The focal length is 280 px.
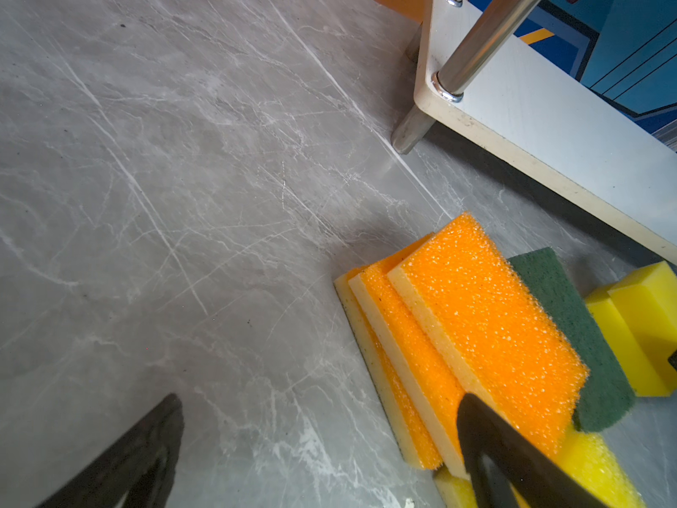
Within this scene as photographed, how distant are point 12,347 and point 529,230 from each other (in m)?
0.421

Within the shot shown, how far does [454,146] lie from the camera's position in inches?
13.00

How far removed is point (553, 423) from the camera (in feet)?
0.503

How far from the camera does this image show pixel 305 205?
21.8 cm

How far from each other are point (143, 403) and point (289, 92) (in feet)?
0.798

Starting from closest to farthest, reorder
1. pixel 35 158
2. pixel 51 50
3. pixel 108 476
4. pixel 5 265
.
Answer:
pixel 108 476 < pixel 5 265 < pixel 35 158 < pixel 51 50

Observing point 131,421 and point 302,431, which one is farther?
point 302,431

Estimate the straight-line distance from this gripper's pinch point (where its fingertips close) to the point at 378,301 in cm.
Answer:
8.1

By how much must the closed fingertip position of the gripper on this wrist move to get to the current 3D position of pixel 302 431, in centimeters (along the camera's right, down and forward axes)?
(-1.4, 4.5, 6.8)

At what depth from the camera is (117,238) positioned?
0.156 m

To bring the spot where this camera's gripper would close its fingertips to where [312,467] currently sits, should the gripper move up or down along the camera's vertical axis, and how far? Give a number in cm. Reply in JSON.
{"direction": "down", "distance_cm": 6.0}

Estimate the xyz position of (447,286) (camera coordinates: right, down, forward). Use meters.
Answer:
(0.059, 0.016, 0.161)

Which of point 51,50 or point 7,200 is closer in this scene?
point 7,200

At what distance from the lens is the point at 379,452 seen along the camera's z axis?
0.176 metres

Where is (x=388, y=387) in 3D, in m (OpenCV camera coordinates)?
(0.030, 0.077, 0.178)

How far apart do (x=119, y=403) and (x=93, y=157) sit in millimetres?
135

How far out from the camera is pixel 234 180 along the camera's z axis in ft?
0.658

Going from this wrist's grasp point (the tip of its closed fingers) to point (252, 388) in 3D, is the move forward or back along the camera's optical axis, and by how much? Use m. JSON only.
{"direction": "forward", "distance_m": 0.064}

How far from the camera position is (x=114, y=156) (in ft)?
0.563

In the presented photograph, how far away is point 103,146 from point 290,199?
123mm

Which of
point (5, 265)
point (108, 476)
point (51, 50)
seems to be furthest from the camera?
point (51, 50)

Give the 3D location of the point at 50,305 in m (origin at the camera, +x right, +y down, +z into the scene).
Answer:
(-0.144, 0.024, 0.134)

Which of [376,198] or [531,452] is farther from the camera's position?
[376,198]

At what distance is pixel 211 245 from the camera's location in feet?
0.583

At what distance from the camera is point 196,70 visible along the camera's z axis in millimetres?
222

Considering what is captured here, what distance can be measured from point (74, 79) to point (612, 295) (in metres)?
0.470
